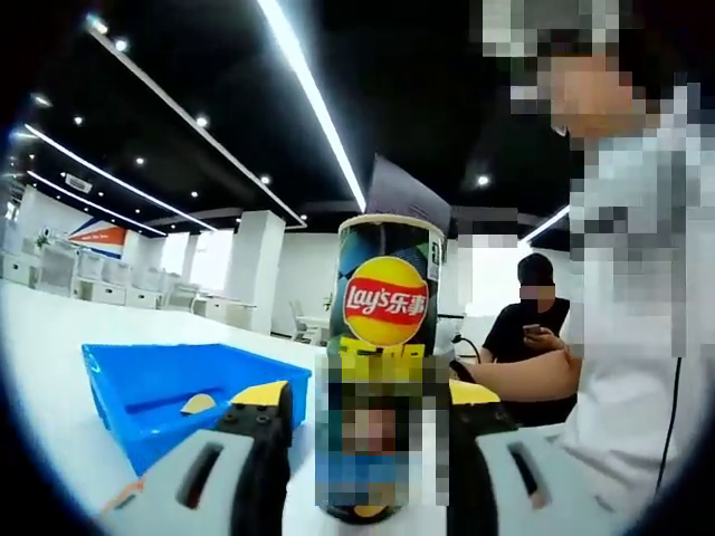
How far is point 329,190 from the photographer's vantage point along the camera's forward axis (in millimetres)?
3721

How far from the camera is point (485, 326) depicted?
13.623 feet

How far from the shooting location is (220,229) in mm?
5116

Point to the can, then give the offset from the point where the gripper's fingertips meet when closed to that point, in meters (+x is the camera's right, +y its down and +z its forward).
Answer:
(381, 370), offset (0.010, -0.003, -0.016)

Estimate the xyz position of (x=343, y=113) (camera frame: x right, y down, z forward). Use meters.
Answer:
(-0.237, -1.738, 2.137)

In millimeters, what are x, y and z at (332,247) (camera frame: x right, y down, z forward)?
(-717, -555, 5082)

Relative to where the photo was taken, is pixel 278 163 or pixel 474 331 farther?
pixel 474 331

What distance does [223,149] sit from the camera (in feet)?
7.666

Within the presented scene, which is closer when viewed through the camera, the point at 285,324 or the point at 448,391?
the point at 448,391

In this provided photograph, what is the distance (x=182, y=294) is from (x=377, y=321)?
2.767 m

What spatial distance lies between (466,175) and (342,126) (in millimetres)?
1806

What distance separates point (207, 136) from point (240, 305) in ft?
7.976

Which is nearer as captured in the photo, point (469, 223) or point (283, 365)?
point (283, 365)

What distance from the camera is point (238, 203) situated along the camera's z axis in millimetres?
4196

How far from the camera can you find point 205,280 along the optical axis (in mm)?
4800

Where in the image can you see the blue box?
[158,391]

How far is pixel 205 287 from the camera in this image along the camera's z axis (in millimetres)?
4752

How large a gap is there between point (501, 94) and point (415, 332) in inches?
100.72

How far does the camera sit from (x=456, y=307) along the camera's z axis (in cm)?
436.2
